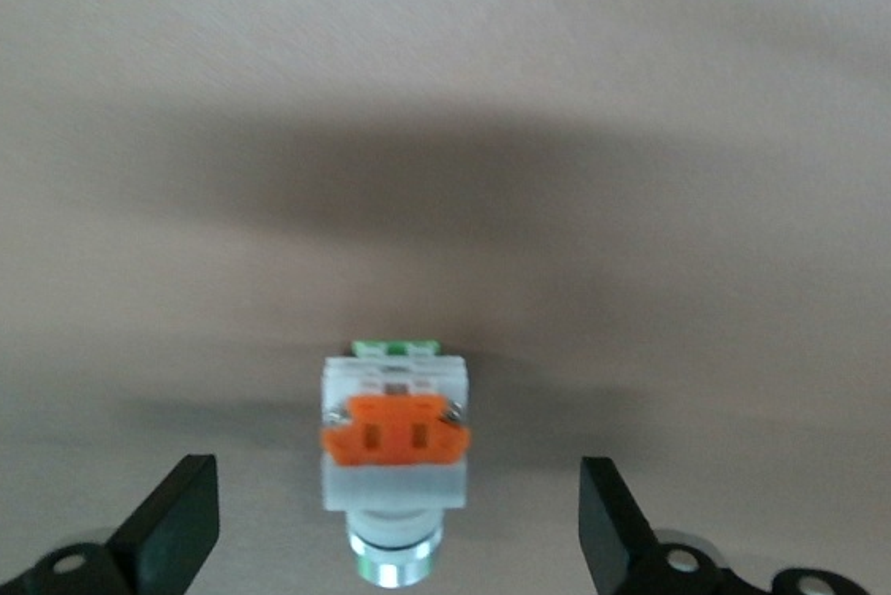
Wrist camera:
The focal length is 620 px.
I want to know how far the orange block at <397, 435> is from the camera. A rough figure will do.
about 0.14 metres
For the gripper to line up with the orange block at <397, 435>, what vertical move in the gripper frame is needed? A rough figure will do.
up: 0.02 metres
